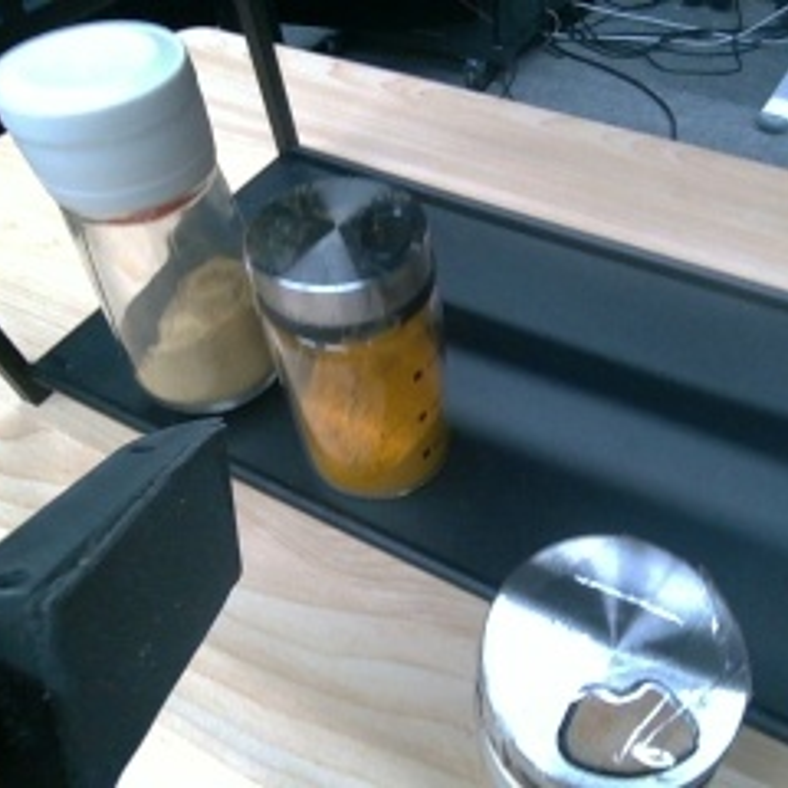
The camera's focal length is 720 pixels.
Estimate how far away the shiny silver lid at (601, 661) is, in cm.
13.3
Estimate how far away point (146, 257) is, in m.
0.228
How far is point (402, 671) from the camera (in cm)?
23.2
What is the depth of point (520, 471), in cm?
27.5
